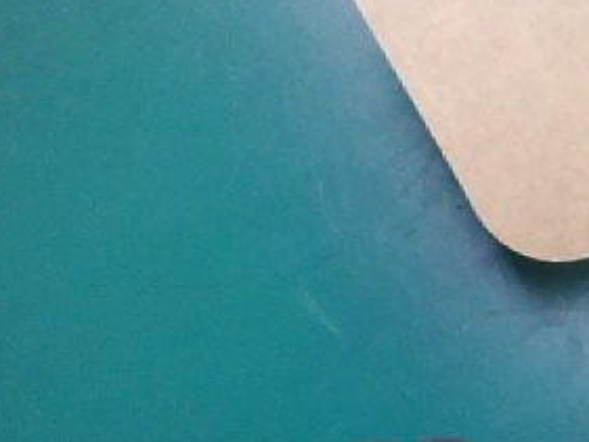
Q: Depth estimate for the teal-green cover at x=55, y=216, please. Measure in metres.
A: 0.309 m.
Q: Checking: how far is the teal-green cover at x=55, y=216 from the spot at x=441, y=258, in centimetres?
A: 11.4 cm.
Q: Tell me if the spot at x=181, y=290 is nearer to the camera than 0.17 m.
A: No.
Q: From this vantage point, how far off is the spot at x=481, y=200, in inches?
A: 10.7 in.
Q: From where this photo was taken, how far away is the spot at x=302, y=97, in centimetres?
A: 29.3 cm.
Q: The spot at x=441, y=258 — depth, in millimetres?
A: 274 mm.
